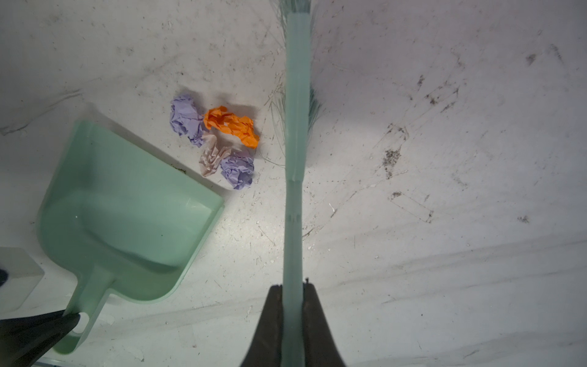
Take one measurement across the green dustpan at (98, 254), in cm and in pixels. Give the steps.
Physical size ≈ 16.9 cm
Edge pixels: (65, 314), (155, 157)
Size in the image = sqrt((155 - 65)^2 + (314 - 157)^2) = 181 px
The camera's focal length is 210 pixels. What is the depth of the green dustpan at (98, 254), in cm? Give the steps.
Depth = focal length * physical size / size in the image = 210 * 16.9 / 181 = 19.6 cm
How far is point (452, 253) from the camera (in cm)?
22.4
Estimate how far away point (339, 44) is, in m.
0.180
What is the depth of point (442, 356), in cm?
25.5
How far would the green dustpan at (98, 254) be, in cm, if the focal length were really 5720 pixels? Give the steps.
Depth = focal length * physical size / size in the image = 5720 * 16.9 / 181 = 534.1 cm
